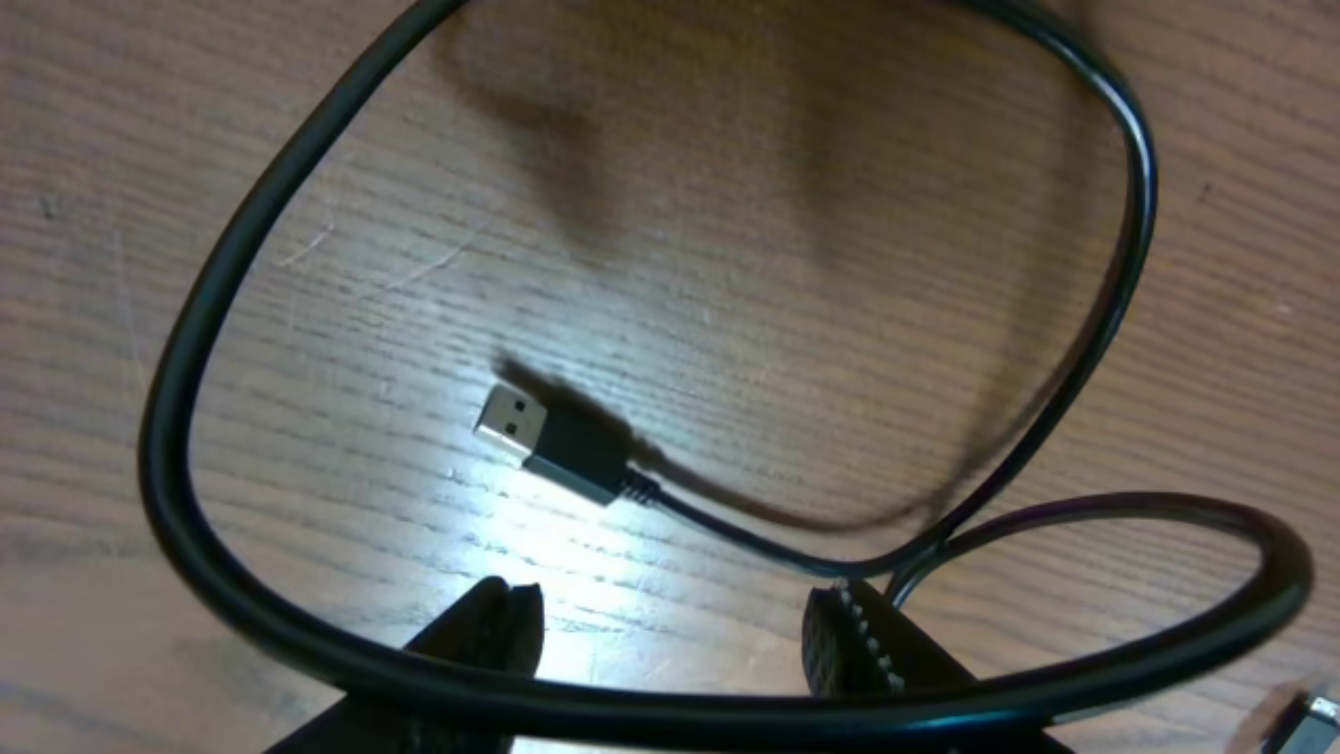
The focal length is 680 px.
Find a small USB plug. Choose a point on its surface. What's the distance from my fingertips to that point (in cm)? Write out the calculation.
Where the fingertips would meet: at (669, 618), depth ≈ 9.5 cm
Small USB plug: at (570, 447), depth ≈ 14.6 cm
Ahead = object depth - fingertip depth = 14.6 - 9.5 = 5.1 cm
Right of the fingertips ≈ -2.2 cm
Down from the fingertips ≈ -1.9 cm
Distance = √(ahead² + right² + down²) = √(5.1² + (-2.2)² + (-1.9)²) = 5.9 cm
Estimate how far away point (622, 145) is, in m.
0.13
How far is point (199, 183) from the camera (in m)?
0.13
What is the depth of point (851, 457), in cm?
16.2
